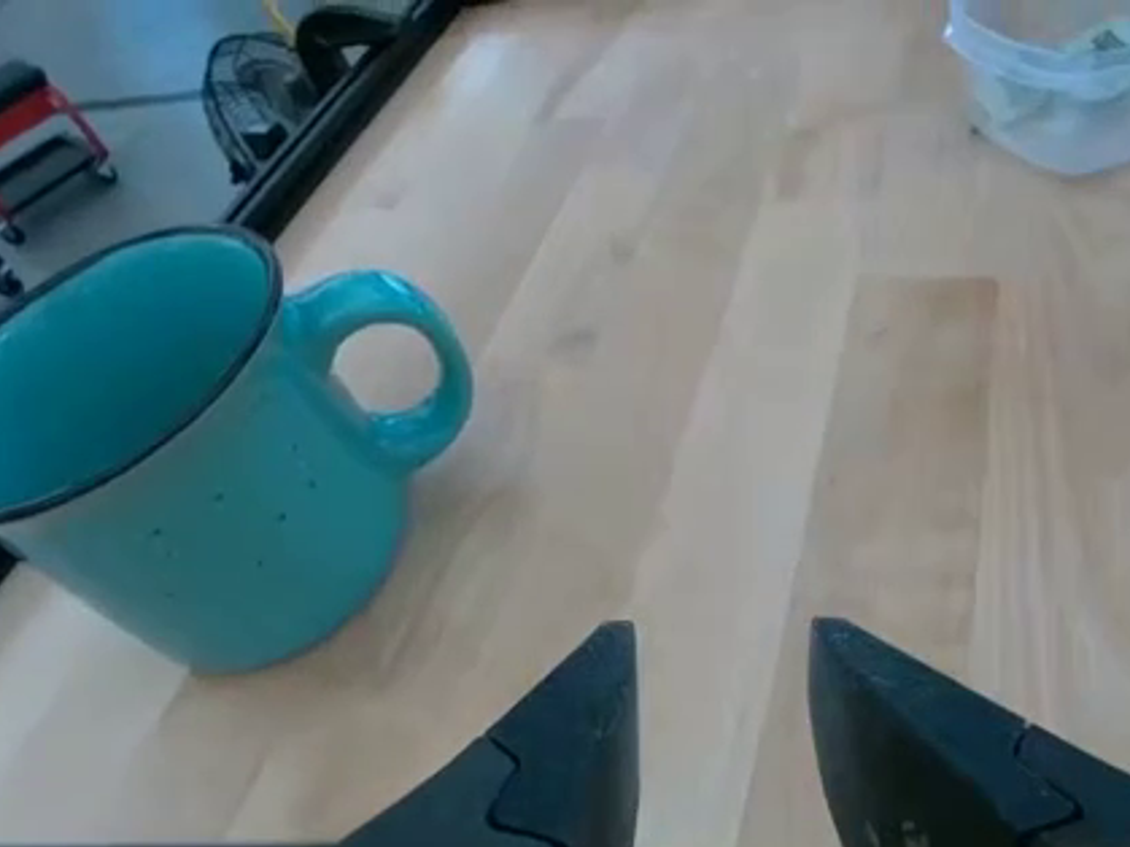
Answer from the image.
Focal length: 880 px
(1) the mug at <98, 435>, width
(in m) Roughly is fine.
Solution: 0.13 meters
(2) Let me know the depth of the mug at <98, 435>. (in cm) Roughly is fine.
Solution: 27 centimeters
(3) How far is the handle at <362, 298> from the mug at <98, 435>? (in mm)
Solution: 101 millimeters
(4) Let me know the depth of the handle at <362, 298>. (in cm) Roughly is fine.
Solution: 25 centimeters
